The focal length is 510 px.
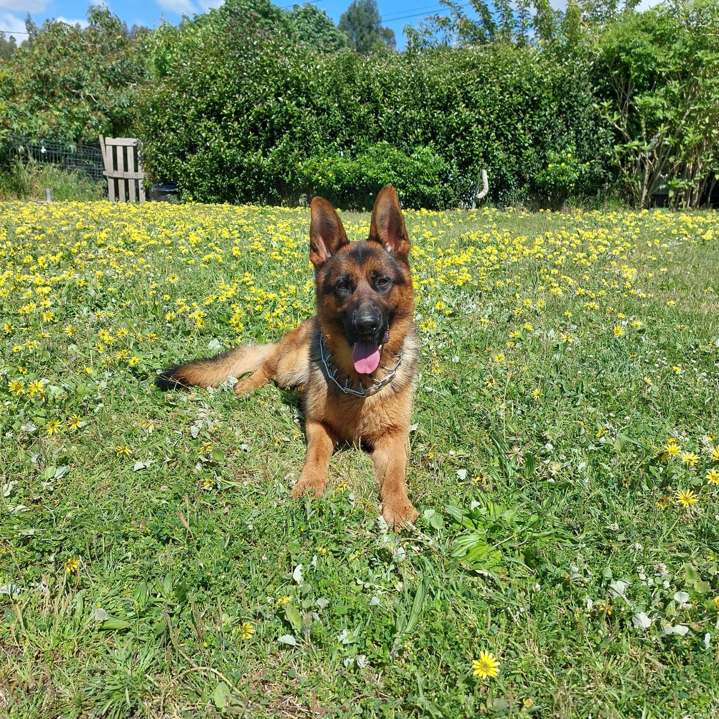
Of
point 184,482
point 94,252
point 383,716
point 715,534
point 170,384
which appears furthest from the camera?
point 94,252

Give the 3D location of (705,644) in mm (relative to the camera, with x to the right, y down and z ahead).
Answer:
(1346, 1106, 1999)

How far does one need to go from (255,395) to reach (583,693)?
2917 millimetres

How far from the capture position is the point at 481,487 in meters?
3.07

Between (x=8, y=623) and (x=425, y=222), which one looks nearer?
(x=8, y=623)

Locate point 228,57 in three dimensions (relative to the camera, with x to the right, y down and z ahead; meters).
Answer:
(-3.45, -7.94, 13.54)

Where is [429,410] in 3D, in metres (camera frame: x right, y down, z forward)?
(0.53, 0.38, 3.92)

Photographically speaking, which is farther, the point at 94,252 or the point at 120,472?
the point at 94,252

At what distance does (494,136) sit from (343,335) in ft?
37.4

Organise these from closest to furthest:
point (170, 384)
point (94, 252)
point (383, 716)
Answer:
point (383, 716)
point (170, 384)
point (94, 252)

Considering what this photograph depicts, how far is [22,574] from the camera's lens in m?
2.39

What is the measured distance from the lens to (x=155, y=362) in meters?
4.41

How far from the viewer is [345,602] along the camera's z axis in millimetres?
2293

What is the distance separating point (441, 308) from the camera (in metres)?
5.40

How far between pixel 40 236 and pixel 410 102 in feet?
30.9

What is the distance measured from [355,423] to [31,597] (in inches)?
79.6

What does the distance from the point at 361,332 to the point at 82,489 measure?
190 centimetres

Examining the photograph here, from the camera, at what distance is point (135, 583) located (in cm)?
241

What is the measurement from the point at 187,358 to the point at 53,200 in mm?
13723

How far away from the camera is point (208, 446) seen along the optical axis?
328 centimetres

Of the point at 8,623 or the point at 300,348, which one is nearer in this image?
the point at 8,623

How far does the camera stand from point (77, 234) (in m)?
8.01

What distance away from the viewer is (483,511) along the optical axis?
9.14 feet
